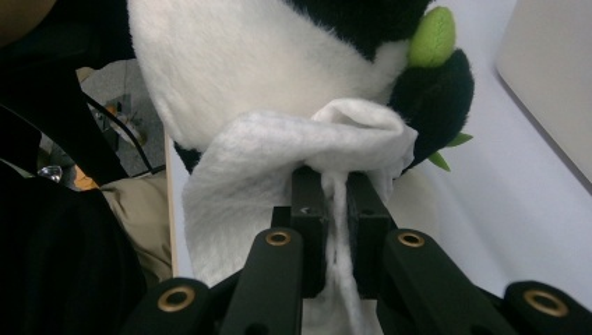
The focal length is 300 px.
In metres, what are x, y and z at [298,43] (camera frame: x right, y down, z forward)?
(0.001, -0.045, 0.111)

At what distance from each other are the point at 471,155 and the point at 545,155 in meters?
0.053

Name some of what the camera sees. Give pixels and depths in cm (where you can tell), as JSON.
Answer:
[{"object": "green leaf", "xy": [432, 35]}, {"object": "plush", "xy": [245, 63], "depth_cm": 11.7}, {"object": "white wipe", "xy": [279, 161], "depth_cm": 9.0}]

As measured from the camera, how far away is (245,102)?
0.122 metres

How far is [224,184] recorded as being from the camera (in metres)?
0.093

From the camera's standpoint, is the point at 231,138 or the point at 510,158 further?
the point at 510,158

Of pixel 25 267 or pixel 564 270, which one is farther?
pixel 25 267

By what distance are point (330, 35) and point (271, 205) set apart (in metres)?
0.064

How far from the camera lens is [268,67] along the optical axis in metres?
0.116

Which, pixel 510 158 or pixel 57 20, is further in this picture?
pixel 57 20

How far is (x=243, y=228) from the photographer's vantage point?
0.102 metres

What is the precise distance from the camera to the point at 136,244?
1.205 ft

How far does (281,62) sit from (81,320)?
316mm

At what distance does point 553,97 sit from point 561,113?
14mm

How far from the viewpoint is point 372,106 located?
9.0cm

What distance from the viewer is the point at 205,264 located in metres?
0.106

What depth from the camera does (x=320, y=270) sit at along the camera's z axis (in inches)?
3.02

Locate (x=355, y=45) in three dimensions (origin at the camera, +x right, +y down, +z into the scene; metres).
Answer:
(0.021, -0.044, 0.109)
